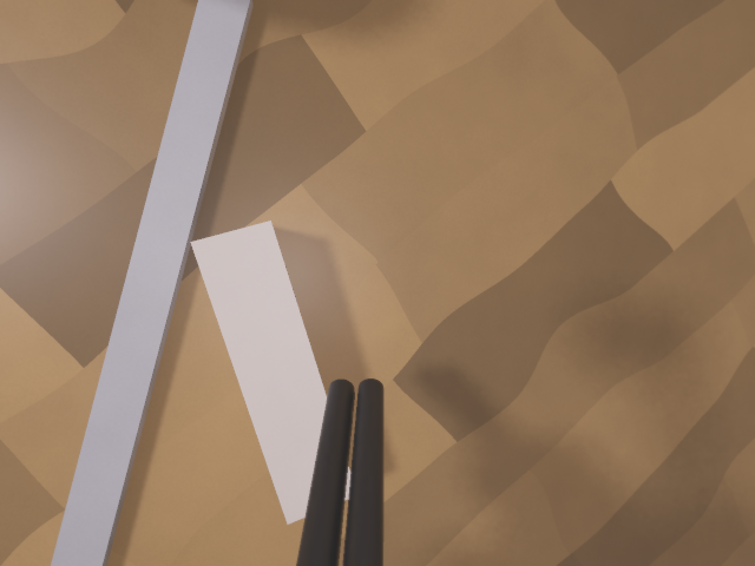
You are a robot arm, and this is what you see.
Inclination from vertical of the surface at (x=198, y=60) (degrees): 90
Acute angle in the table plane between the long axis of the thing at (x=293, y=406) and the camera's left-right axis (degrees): 74
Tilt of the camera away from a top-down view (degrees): 13
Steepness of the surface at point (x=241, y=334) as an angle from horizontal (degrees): 0
